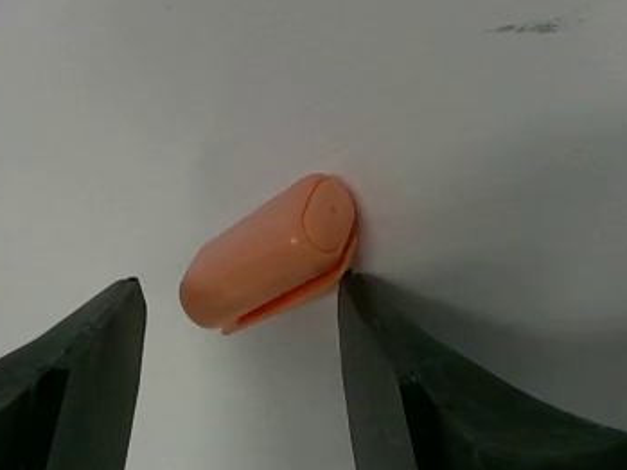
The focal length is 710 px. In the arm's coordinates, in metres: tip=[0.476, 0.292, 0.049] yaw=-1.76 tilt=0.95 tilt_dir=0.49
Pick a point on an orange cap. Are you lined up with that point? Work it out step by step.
Orange cap: at (272, 253)
Spot straight below the gripper: (241, 295)
Offset right in the image: about 0.010 m
Offset up in the image: about 0.011 m
Image right, in the arm's axes = (cos(yaw), sin(yaw)) = (cos(-1.76), sin(-1.76)) = (-0.188, -0.982)
Image up, in the arm's axes = (-sin(yaw), cos(yaw)) = (0.982, -0.188)
Move = offset right * image right + offset up * image up = 0.010 * (-0.188, -0.982) + 0.011 * (0.982, -0.188) = (0.009, -0.012) m
Target = tip + move = (0.476, 0.292) + (0.009, -0.012) = (0.485, 0.280) m
Length of the move = sqrt(0.009^2 + (-0.012)^2) = 0.015 m
Lined up (within 0.02 m)? 0.015 < 0.02, so yes
